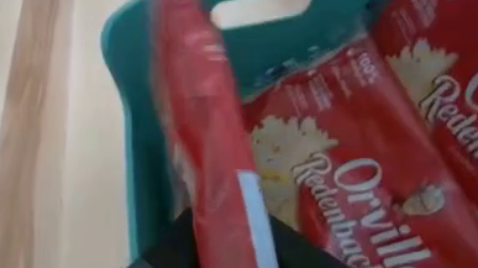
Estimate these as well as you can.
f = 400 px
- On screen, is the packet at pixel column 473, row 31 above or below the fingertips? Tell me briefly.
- In the image, the packet at pixel column 473, row 31 is above the fingertips.
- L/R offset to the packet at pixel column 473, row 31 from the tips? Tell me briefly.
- 85 mm right, more or less.
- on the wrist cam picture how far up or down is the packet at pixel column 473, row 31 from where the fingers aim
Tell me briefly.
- Approximately 48 mm up.
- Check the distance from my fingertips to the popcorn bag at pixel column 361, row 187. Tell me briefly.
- My estimate: 60 mm.
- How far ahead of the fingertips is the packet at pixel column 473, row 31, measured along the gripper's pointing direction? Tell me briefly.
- 43 mm from the fingertips.
